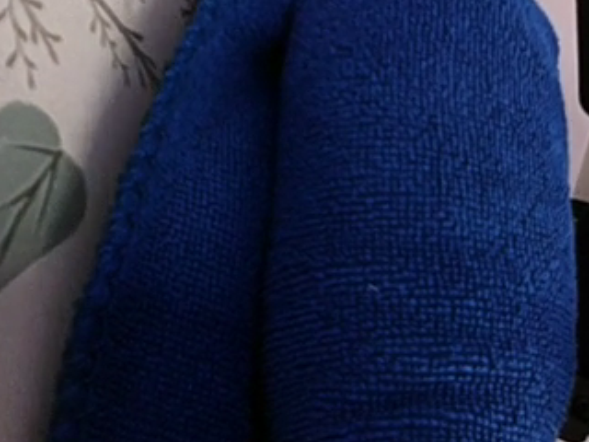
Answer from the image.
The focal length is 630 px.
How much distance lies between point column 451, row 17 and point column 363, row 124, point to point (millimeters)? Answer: approximately 25 millimeters
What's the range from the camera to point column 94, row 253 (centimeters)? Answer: approximately 8.4 centimeters
